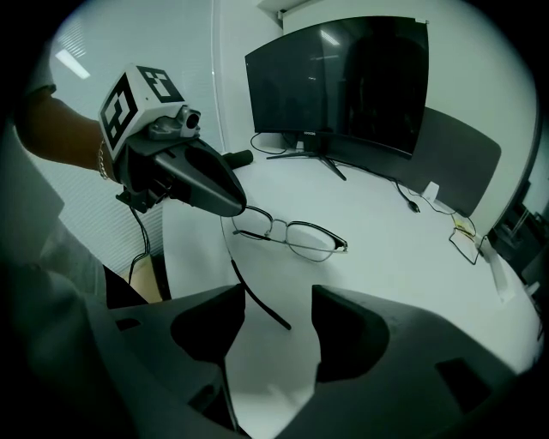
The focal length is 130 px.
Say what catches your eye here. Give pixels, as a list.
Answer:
- curved monitor [343, 77]

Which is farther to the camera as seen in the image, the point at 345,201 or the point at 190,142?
the point at 345,201

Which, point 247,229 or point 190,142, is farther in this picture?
point 247,229

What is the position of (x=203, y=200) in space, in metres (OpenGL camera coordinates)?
(-0.073, 0.022, -0.121)

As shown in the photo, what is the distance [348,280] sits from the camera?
0.446 feet

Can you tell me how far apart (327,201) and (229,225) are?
20.3 centimetres

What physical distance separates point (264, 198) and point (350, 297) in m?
0.25

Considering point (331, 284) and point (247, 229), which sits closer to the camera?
point (331, 284)

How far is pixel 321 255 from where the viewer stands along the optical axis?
168 mm

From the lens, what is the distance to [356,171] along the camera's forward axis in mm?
398

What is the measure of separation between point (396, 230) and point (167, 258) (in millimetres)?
402

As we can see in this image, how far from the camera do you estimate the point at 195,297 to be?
6.0 centimetres

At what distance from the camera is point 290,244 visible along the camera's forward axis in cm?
18.5

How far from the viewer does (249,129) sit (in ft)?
2.35

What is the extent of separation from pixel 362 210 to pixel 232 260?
0.26 m

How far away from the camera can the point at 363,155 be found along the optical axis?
388mm

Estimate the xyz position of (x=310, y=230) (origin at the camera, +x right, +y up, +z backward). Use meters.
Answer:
(0.056, -0.014, -0.205)

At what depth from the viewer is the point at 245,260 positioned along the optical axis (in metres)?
0.17
